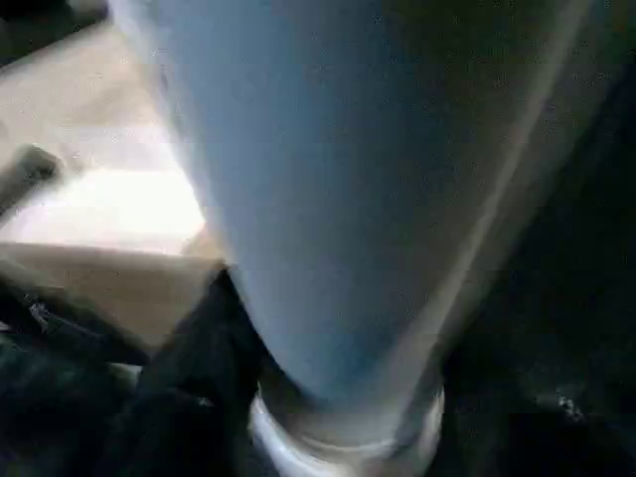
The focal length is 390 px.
What's the camera's distance to pixel (x=96, y=142)?
=> 27.7 centimeters
